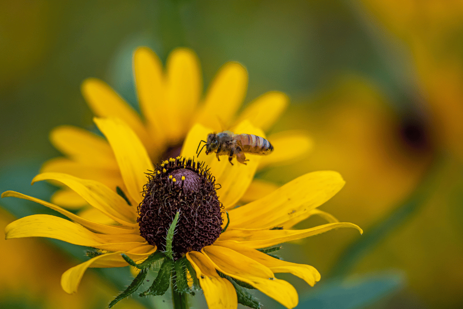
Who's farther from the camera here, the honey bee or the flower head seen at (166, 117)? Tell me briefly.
Looks like the flower head.
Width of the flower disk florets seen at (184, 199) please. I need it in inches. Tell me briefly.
0.6 inches wide.
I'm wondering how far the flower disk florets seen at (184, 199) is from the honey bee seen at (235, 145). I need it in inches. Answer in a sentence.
That's roughly 0.7 inches.
